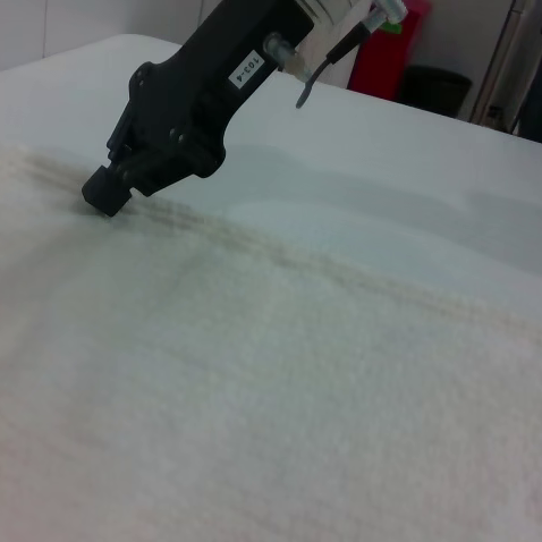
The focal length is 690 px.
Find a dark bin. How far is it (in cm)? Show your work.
Pixel: (437, 87)
Endpoints: (402, 80), (464, 98)
Size in the image = √((464 − 402)² + (98 − 80)²) = 65 px
Real size ≈ 27.3 cm
Depth = focal length × real size ÷ size in the image = 690 × 27.3 ÷ 65 = 289.8 cm
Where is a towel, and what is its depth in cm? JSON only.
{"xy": [180, 382], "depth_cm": 27.5}
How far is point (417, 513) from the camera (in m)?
0.239
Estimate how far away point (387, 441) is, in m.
0.267
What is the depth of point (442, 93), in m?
2.987
